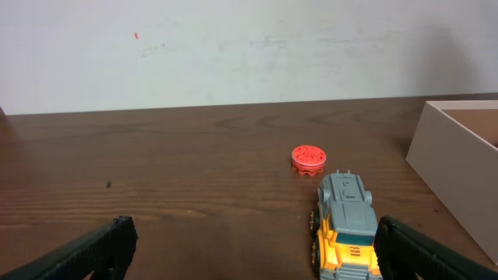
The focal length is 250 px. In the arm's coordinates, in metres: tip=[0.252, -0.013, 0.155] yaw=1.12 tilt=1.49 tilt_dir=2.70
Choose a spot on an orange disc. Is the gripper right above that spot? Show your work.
Orange disc: at (310, 159)
Spot straight below the gripper: below the image
Offset right in the image ≈ 0.086 m
Offset up in the image ≈ 0.249 m
Image right, in the arm's axes = (cos(yaw), sin(yaw)) = (cos(1.12), sin(1.12)) = (0.436, 0.900)
Image up, in the arm's axes = (-sin(yaw), cos(yaw)) = (-0.900, 0.436)
Move = offset right · image right + offset up · image up = 0.086 · (0.436, 0.900) + 0.249 · (-0.900, 0.436) = (-0.187, 0.186) m
Target = tip + move = (0.252, -0.013) + (-0.187, 0.186) = (0.065, 0.173) m
Distance to move = √((-0.187)² + 0.186²) = 0.264 m
Lined up (within 0.02 m)? 0.264 ≥ 0.02, so no
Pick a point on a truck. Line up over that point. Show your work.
Truck: at (346, 225)
Spot straight below the gripper: below the image
Offset right in the image ≈ 0.082 m
Offset up in the image ≈ 0.088 m
Image right, in the arm's axes = (cos(yaw), sin(yaw)) = (cos(1.12), sin(1.12)) = (0.436, 0.900)
Image up, in the arm's axes = (-sin(yaw), cos(yaw)) = (-0.900, 0.436)
Move = offset right · image right + offset up · image up = 0.082 · (0.436, 0.900) + 0.088 · (-0.900, 0.436) = (-0.043, 0.112) m
Target = tip + move = (0.252, -0.013) + (-0.043, 0.112) = (0.209, 0.099) m
Distance to move = √((-0.043)² + 0.112²) = 0.120 m
Lined up before the move (within 0.02 m)? 0.120 ≥ 0.02, so no
